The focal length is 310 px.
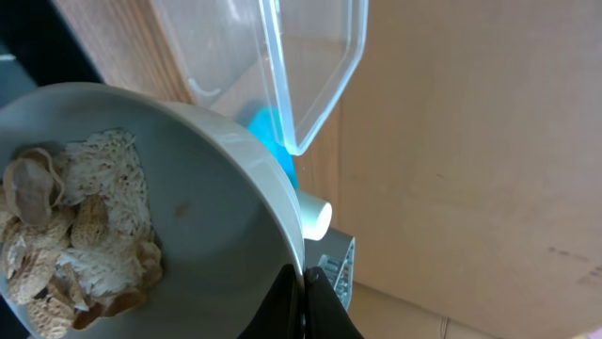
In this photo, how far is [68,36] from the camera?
0.408ft

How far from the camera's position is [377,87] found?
0.610 metres

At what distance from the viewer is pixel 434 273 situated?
1015 millimetres

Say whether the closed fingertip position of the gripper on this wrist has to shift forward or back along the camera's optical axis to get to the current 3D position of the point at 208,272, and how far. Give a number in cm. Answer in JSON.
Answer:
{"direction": "forward", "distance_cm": 3.8}

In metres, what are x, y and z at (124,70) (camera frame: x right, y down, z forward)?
(-0.113, -0.064, 0.194)

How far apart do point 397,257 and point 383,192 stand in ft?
1.098

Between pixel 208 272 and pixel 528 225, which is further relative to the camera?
pixel 528 225

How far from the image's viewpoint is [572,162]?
0.548m

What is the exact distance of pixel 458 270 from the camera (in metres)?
0.947

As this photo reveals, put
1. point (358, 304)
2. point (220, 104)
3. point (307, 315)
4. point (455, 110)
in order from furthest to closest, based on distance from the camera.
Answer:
point (358, 304) → point (455, 110) → point (220, 104) → point (307, 315)

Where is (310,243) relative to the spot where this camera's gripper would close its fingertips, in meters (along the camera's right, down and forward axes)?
(0.021, 0.126, 0.576)

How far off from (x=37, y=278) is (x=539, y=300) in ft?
3.831

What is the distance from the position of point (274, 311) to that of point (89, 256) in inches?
3.65

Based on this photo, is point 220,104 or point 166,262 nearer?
point 166,262

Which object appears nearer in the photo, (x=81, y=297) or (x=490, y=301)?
(x=81, y=297)

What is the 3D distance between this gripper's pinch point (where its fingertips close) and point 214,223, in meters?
0.049

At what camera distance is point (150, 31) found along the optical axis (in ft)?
0.667

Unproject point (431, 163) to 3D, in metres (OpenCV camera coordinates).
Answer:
(0.292, -0.016, 0.687)

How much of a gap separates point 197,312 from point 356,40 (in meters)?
0.296

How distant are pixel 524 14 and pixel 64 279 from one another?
0.576 m

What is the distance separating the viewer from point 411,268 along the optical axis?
1.057 meters

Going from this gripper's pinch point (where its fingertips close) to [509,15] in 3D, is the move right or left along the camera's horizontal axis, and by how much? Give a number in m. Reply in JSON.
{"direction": "right", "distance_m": 0.301}

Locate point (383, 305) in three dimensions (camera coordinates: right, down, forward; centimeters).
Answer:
(34.7, 57.4, 129.3)

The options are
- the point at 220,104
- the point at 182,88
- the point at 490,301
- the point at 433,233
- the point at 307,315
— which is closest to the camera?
the point at 307,315

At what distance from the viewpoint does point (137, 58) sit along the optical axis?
0.200 meters

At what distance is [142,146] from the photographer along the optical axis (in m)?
0.116

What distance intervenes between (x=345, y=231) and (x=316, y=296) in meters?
1.023
